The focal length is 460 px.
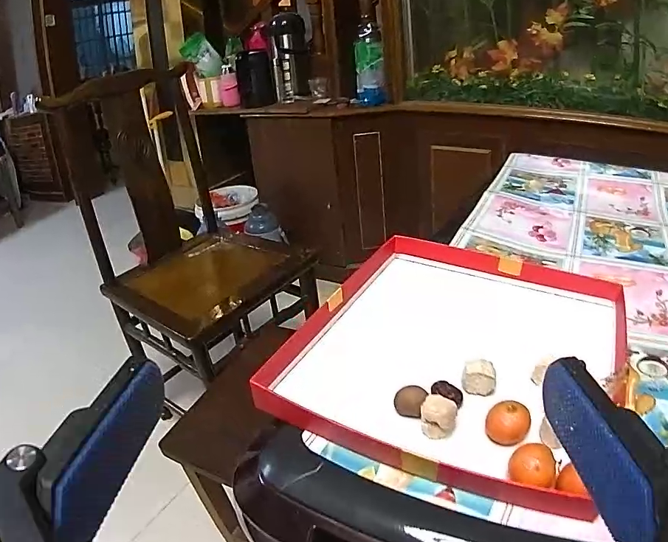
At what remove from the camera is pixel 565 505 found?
225 millimetres

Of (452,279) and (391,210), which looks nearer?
(452,279)

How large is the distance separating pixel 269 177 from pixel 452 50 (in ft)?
2.93

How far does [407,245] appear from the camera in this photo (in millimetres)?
505

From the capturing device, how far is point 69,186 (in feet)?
10.73

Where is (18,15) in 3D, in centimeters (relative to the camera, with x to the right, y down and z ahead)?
(-301.1, -227.7, 299.4)

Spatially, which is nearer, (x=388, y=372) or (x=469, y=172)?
(x=388, y=372)

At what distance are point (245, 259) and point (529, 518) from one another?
1001 millimetres

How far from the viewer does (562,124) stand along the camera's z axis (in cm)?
130.9

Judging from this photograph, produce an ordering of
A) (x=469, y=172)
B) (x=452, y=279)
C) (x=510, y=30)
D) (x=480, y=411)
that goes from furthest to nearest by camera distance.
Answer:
(x=469, y=172) > (x=510, y=30) > (x=452, y=279) > (x=480, y=411)

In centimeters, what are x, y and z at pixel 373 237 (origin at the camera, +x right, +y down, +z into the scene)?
(16.1, -13.4, 183.8)

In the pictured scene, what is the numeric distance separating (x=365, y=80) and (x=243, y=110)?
52.2 cm

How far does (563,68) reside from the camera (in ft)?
4.26

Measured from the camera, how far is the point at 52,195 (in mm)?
3362

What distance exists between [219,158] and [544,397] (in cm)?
228.3

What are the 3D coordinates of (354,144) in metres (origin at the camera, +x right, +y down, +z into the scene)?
(0.076, -0.471, 1.658)

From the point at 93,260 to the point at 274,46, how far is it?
1530 mm

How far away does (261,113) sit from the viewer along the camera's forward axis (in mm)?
1685

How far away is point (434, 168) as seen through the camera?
5.361 ft

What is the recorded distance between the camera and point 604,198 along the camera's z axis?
0.65 m

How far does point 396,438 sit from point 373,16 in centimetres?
165.7

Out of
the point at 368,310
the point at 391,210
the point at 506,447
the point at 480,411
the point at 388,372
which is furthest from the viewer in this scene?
the point at 391,210

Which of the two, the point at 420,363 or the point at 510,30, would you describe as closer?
the point at 420,363
